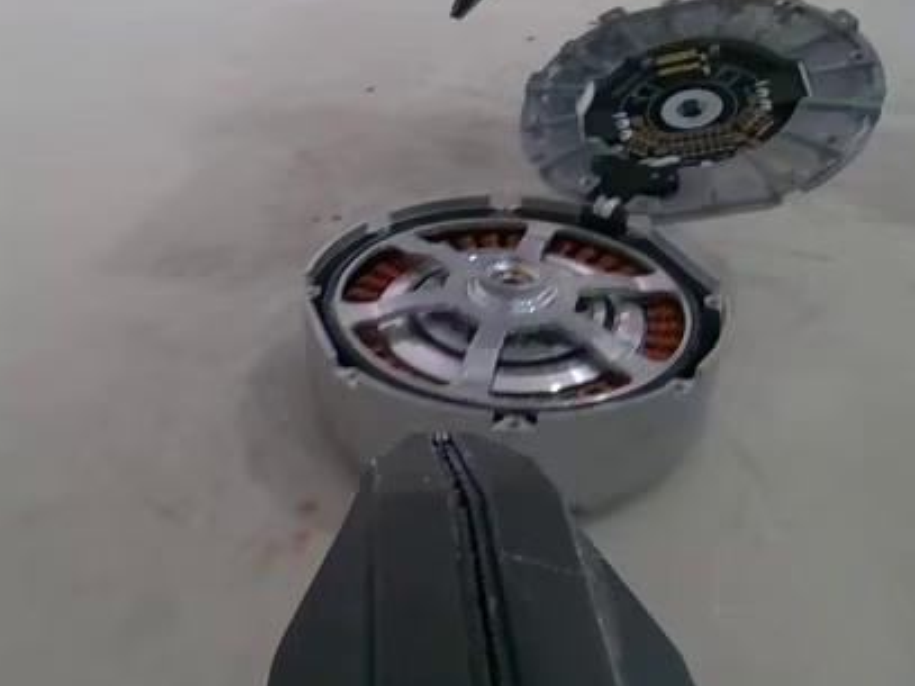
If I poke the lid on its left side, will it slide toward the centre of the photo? No
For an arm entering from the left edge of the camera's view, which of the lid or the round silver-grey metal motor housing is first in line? The round silver-grey metal motor housing
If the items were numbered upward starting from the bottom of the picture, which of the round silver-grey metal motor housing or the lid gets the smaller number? The round silver-grey metal motor housing
